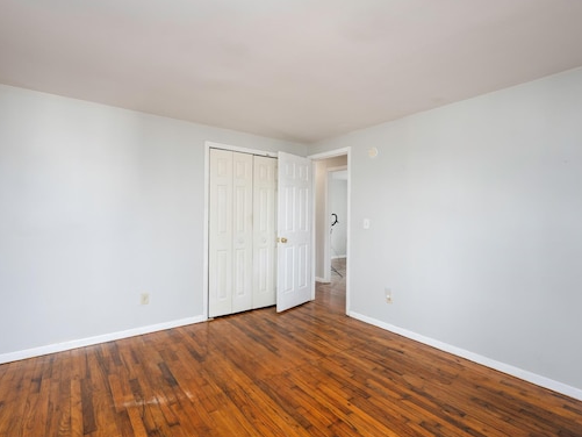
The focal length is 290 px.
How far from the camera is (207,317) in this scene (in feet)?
11.5

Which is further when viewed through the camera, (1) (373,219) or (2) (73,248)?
(1) (373,219)

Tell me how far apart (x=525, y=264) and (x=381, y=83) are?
1868 mm

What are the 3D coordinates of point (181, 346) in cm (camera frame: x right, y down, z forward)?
(-107, 125, 280)

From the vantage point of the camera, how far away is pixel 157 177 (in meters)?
3.17

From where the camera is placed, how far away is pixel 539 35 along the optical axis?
5.55ft

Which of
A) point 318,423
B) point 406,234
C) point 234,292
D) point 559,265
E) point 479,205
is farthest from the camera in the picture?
point 234,292

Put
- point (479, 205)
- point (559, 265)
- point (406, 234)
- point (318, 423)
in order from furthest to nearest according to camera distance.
point (406, 234) > point (479, 205) > point (559, 265) > point (318, 423)

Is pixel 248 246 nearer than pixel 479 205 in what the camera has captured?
No

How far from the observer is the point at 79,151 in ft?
9.09

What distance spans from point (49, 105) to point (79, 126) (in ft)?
0.88

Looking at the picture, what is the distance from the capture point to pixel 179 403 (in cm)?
195

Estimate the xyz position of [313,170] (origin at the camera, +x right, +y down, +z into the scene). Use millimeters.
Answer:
(342, -744, 4416)

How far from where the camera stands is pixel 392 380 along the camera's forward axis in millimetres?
2252

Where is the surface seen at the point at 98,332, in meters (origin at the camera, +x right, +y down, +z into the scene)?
(-1.92, 1.14, 2.85)

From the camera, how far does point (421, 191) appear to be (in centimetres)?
300

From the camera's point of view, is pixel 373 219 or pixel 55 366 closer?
pixel 55 366

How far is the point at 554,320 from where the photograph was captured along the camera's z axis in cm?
216

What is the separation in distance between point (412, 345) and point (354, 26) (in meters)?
2.82

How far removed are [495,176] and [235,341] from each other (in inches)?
114

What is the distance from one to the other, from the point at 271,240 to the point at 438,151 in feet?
7.71

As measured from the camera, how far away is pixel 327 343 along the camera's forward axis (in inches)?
114

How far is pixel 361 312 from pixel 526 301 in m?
1.71
